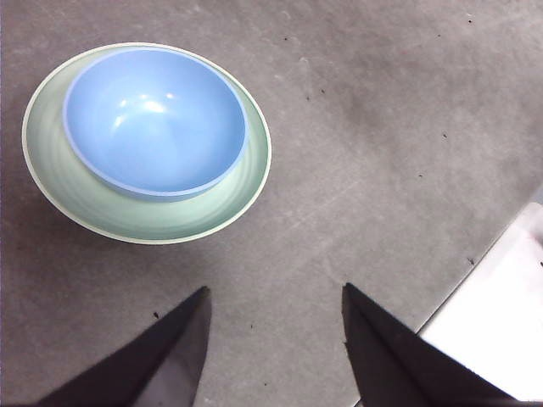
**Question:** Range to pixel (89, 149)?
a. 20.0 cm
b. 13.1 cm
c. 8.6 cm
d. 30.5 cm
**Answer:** d

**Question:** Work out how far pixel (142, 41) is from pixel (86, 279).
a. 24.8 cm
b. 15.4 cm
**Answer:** a

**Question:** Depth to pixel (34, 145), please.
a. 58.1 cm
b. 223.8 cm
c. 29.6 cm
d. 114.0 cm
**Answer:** c

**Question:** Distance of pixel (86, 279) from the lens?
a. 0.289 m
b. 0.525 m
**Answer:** a

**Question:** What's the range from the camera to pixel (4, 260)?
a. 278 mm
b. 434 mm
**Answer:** a

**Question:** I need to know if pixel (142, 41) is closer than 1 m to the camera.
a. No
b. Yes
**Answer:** b

